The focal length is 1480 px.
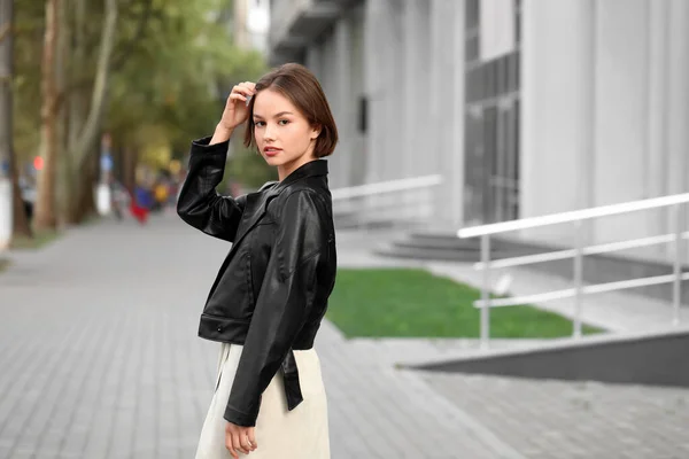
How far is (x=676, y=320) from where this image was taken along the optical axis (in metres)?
10.6

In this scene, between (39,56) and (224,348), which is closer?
(224,348)

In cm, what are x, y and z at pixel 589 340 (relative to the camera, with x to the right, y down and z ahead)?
(170, 77, 1024)

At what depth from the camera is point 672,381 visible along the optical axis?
10203 millimetres

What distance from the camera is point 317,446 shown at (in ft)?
12.4

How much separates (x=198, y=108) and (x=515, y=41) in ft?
97.4

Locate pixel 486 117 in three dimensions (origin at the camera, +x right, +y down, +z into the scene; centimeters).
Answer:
(276, -218, 2875)

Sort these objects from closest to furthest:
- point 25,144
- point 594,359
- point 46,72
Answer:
point 594,359
point 46,72
point 25,144

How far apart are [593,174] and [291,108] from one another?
17.7 m

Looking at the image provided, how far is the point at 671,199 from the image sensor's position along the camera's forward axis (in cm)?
1045

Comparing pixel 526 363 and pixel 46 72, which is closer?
pixel 526 363

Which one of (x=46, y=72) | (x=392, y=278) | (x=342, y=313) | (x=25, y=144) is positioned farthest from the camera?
(x=25, y=144)

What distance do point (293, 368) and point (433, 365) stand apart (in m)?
7.02

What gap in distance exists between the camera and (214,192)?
3.94 m

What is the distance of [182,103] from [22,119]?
5461mm

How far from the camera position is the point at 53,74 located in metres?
34.4

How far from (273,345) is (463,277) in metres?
17.7

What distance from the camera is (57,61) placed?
36.5 metres

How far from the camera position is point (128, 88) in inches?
1789

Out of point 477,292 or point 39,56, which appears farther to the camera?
point 39,56

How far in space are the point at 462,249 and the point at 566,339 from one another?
14458 millimetres

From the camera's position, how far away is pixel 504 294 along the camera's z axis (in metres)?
16.7

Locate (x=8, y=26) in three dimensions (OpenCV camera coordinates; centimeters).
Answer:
(-532, -321, 2338)
